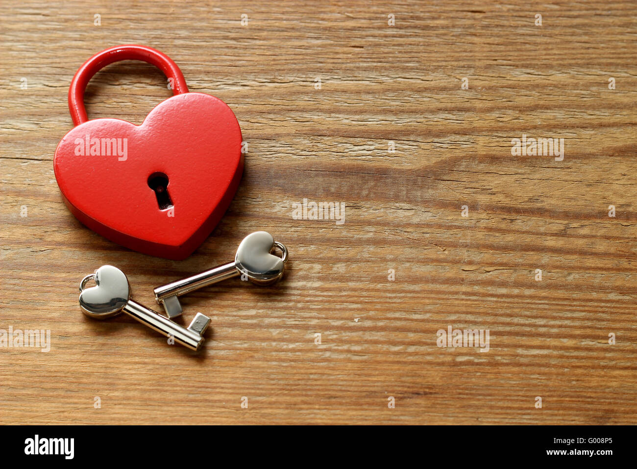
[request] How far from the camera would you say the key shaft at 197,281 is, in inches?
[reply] 6
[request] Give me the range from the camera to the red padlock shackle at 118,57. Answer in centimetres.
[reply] 15
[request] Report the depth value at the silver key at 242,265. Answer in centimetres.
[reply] 15
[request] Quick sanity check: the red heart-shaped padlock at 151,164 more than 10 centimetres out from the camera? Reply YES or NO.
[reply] YES
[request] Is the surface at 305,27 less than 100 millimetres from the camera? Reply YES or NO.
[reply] NO
